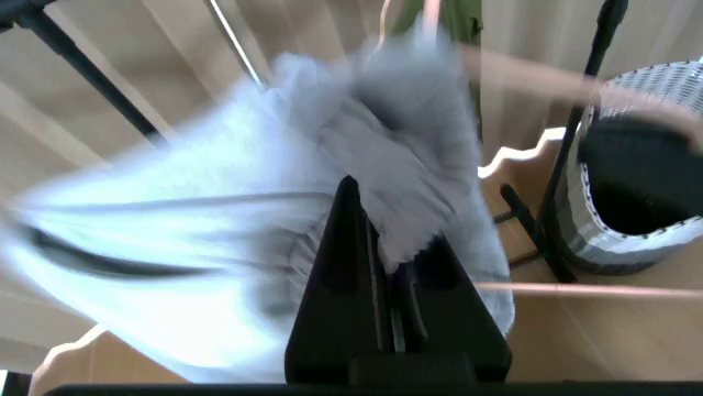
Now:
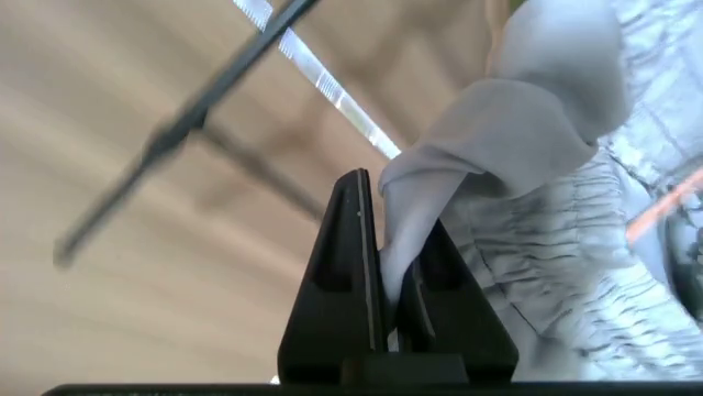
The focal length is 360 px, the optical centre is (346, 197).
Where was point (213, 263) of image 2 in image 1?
[40, 177]
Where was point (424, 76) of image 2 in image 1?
[322, 48]
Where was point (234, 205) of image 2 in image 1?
[80, 118]
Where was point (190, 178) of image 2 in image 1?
[21, 71]
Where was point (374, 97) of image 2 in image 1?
[267, 52]
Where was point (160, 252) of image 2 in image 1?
out of view
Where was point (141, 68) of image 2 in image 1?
out of view
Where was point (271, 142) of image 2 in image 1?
[141, 62]
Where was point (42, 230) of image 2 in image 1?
out of view
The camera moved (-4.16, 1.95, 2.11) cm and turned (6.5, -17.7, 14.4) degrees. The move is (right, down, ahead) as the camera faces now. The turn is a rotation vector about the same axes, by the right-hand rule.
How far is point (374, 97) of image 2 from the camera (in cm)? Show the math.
Match in image 1: (267, 52)
Lens distortion: small
Without the rotation = (267, 52) rotated by (-6.5, 17.7, -14.4) degrees = (353, 110)
Shift in x = 353 - 374 = -21 px
Pixels from centre = 353 - 346 = 7 px
Depth = (focal length * move right - pixels from centre * move ahead) / shift = (360 * (-4.16) - 7 * 2.11) / (-21) = (-1497.6 - 14.77) / (-21) = -1512.37 / (-21) = 72.0 cm
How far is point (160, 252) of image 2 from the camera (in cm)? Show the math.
Match in image 1: out of view, so can't triangulate
Depth by eye ≈ 83.5 cm
